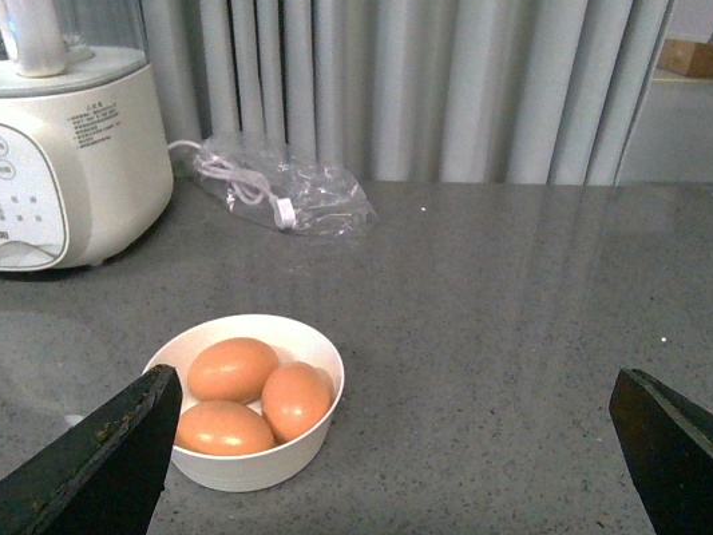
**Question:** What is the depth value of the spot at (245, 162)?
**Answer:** From the lens, the spot at (245, 162) is about 0.64 metres away.

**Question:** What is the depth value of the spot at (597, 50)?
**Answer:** From the lens, the spot at (597, 50) is about 0.62 metres away.

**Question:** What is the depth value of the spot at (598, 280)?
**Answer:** From the lens, the spot at (598, 280) is about 0.50 metres away.

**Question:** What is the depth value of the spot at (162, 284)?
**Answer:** From the lens, the spot at (162, 284) is about 0.48 metres away.

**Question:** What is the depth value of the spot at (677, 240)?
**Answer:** From the lens, the spot at (677, 240) is about 0.57 metres away.

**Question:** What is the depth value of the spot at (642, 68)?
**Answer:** From the lens, the spot at (642, 68) is about 0.62 metres away.

